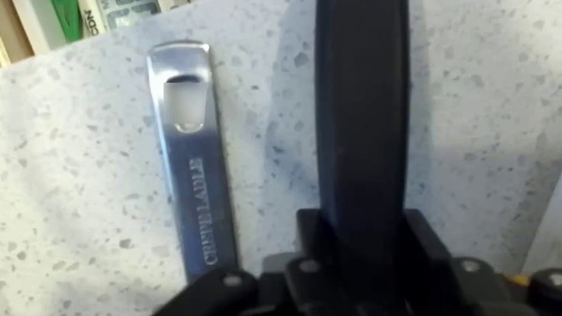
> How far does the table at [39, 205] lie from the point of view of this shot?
Estimated at 0.166 m.
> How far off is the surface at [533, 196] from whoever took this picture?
Its depth is about 0.198 m.
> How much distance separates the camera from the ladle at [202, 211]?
It's 0.172 m away.
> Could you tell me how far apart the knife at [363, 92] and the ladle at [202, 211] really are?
Just about 0.065 m.
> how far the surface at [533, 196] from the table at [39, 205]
I get 0.176 m.
